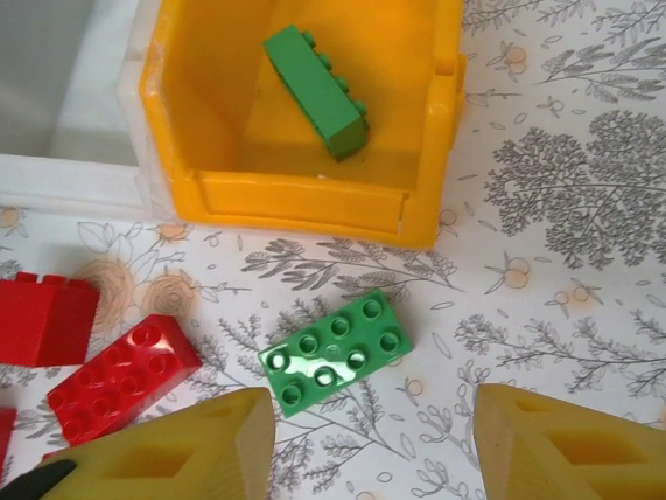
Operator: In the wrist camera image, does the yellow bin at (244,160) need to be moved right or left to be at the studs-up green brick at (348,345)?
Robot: right
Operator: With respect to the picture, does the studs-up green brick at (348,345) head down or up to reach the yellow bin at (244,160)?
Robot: up
